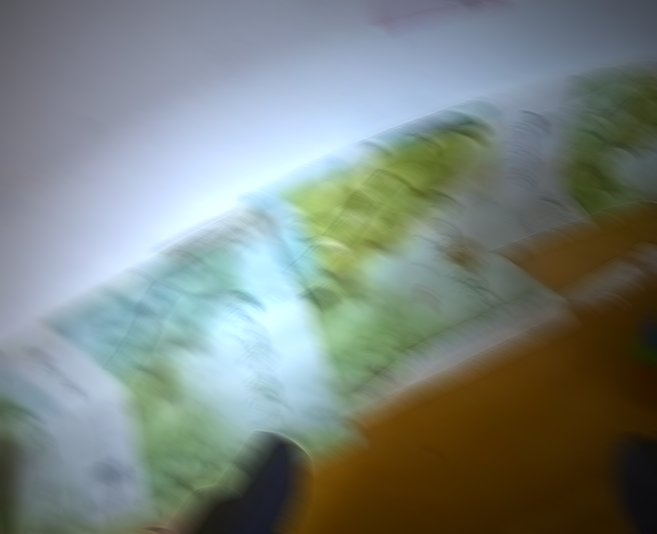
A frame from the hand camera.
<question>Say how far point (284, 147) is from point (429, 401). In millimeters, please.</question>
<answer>169 mm.</answer>
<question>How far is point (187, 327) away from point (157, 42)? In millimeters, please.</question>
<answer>193 mm.</answer>
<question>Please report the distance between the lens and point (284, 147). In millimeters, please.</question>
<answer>262 mm.</answer>
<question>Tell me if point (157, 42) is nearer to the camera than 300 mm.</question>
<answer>Yes.</answer>
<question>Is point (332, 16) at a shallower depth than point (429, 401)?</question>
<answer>Yes.</answer>
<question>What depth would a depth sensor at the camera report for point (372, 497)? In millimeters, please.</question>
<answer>259 mm.</answer>
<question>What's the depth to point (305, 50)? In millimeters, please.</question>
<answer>226 mm.</answer>
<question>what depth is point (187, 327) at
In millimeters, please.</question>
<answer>332 mm.</answer>
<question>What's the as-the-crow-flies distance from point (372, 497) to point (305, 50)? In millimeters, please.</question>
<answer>239 mm.</answer>
